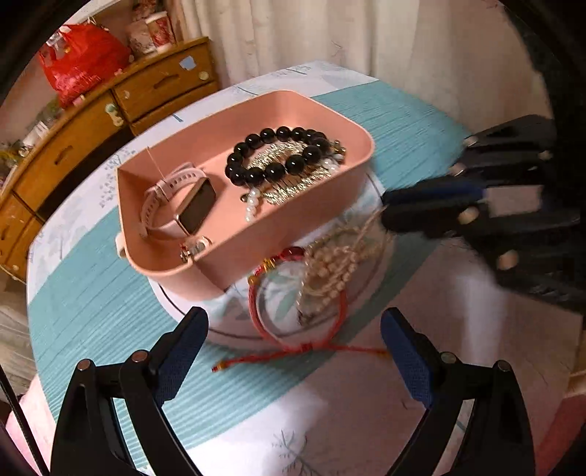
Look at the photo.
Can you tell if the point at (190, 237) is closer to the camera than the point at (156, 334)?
No.
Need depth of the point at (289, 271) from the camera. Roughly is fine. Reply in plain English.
The distance from the camera to the point at (289, 271) is 14 cm.
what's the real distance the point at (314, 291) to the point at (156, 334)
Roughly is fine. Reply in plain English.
The point at (156, 334) lies at a distance from the point at (314, 291) of about 11 cm.
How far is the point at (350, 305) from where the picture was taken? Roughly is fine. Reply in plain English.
The picture puts the point at (350, 305) at a depth of 13 cm.
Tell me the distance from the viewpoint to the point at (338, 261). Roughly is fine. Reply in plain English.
In camera coordinates, the point at (338, 261) has a depth of 14 cm.
